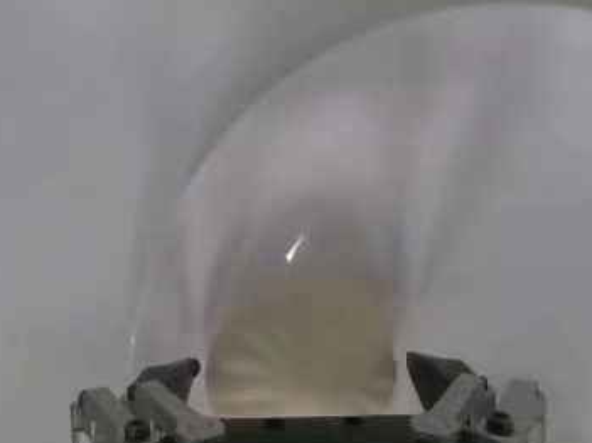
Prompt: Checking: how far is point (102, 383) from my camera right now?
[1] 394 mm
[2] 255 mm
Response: 2

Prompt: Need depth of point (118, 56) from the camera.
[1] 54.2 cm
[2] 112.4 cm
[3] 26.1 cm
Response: 3

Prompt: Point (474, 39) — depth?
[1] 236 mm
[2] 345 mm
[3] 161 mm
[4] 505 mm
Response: 1

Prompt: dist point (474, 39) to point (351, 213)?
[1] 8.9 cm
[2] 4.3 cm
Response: 1

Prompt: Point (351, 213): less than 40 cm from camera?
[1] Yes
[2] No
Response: 1

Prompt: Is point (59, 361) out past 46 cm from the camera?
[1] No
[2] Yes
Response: 1

